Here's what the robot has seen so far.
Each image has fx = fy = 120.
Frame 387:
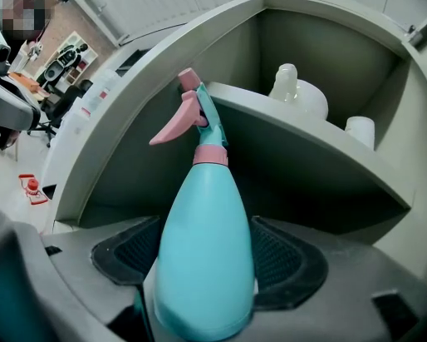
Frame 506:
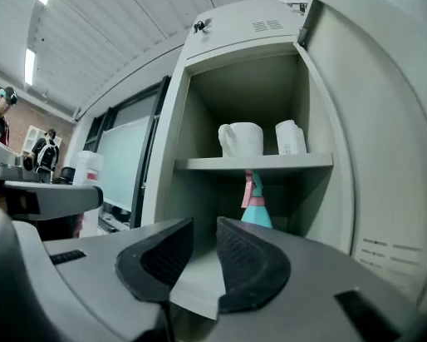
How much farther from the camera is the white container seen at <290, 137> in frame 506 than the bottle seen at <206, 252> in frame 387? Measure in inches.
5.9 inches.
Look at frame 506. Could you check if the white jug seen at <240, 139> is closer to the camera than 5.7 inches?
No.
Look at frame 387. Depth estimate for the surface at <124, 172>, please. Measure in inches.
4.5 inches.
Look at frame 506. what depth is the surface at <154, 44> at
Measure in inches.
43.4 inches.
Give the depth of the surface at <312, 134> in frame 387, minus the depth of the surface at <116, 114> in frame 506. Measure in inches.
-80.5 inches.
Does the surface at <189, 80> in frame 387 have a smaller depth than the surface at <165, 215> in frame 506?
Yes.
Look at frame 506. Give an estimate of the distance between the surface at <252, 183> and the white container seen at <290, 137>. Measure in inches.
4.5 inches.
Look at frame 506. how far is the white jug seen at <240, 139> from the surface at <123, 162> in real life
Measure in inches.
71.7 inches.
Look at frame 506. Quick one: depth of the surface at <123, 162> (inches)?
59.3 inches.
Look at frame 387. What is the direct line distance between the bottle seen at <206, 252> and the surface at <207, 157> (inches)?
2.6 inches.
